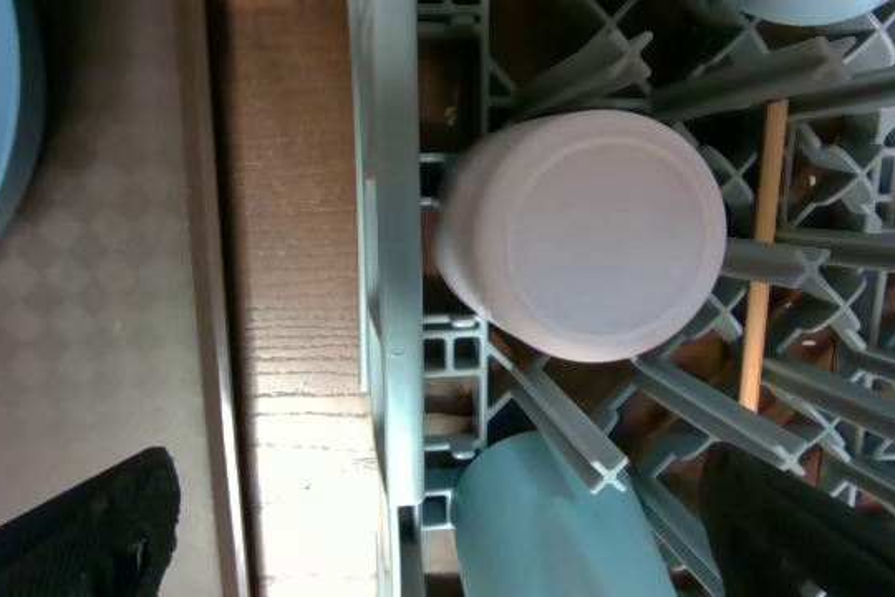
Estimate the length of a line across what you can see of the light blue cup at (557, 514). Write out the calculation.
True size ≈ 6.5 cm
Endpoints: (454, 514), (643, 514)
Size in the image = 643 − 454 = 189 px
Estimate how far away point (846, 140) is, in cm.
21.8
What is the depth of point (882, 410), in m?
0.169
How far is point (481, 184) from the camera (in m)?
0.121
